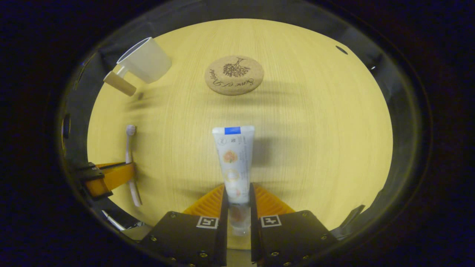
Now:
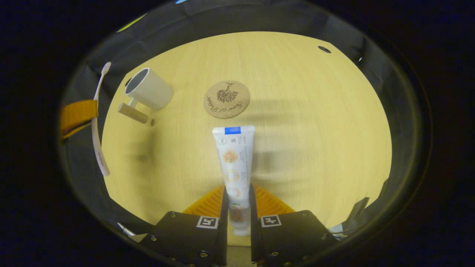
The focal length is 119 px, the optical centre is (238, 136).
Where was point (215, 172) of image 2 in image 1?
[207, 163]
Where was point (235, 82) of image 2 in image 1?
[247, 58]
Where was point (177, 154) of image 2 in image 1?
[163, 136]
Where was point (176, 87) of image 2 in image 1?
[175, 59]
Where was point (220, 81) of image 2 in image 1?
[230, 55]
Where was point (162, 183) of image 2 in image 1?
[142, 170]
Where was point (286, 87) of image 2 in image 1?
[304, 73]
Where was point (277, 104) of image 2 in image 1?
[294, 88]
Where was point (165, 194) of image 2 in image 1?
[145, 184]
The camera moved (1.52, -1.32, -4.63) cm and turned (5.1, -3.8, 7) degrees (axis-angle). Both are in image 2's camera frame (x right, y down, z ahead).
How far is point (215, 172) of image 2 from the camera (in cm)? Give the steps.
Match in image 1: (207, 163)
Lens distortion: too large to triangulate
Estimated depth: about 19.1 cm
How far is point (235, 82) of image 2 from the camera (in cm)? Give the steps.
Match in image 1: (247, 58)
Lens distortion: too large to triangulate
Estimated depth: about 22.3 cm
